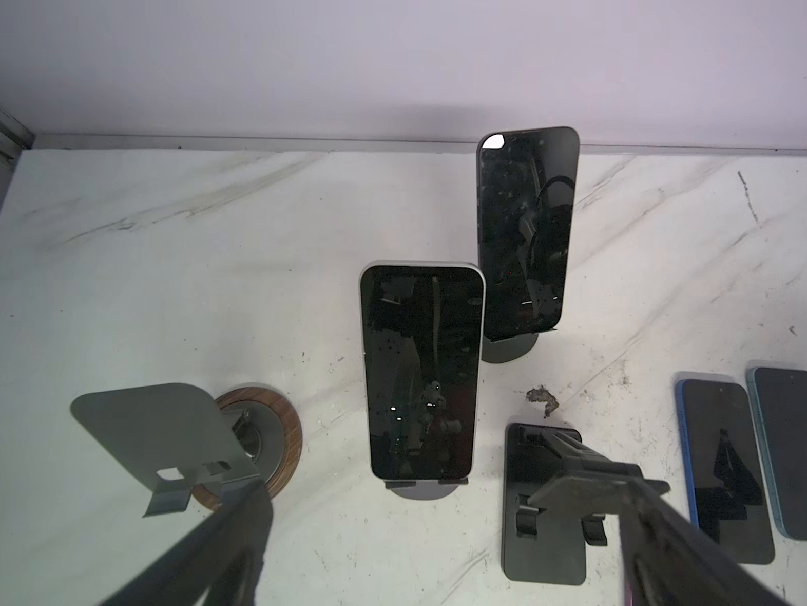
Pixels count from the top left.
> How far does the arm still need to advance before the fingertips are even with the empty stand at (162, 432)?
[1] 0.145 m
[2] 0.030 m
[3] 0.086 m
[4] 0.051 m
3
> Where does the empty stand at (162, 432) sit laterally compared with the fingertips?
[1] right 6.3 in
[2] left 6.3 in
2
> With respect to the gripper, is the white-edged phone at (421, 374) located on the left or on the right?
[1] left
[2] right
1
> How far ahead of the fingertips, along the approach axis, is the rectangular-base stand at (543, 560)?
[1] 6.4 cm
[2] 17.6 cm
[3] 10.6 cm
3
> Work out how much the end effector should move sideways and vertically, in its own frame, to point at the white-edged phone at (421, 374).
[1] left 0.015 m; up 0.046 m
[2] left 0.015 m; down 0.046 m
2
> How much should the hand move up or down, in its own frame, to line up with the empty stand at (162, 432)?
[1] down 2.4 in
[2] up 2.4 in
1
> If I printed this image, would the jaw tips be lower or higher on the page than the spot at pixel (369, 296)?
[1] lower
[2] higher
1
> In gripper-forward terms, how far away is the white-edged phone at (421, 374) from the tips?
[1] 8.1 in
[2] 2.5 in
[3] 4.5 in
3
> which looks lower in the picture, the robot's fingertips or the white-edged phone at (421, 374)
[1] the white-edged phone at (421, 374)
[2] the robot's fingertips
2
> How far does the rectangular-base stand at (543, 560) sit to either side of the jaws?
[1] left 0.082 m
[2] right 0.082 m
2
